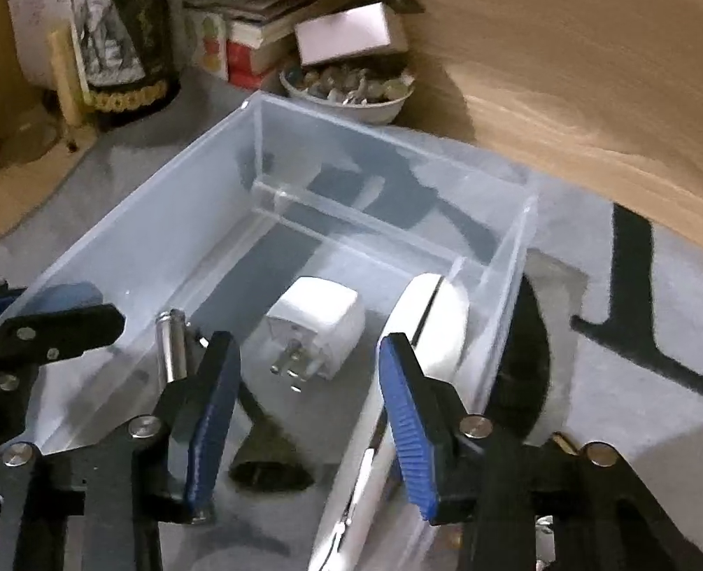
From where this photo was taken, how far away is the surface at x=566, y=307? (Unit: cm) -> 25.1 centimetres.
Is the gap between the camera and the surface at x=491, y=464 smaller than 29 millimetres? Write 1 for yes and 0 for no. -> 0
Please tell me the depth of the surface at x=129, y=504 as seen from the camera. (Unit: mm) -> 57 millimetres.
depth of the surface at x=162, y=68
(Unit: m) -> 0.260 metres.
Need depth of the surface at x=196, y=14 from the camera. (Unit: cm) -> 26.4 centimetres.
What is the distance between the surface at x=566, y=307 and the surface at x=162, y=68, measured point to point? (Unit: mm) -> 320 millimetres.
